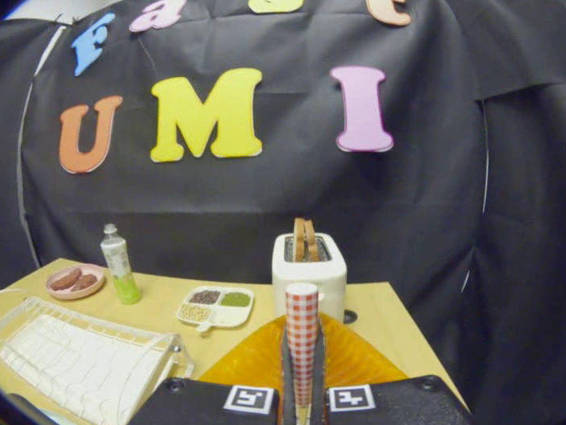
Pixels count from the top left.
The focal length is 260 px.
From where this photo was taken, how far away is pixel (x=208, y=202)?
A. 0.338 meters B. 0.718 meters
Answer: B.
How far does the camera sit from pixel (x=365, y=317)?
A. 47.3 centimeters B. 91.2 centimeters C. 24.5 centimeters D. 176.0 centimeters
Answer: A.
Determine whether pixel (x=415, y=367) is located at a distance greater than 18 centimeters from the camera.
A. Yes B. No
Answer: A.
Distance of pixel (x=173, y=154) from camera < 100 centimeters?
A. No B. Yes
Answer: B.
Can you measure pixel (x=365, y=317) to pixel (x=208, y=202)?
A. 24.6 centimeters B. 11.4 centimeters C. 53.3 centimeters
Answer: C.
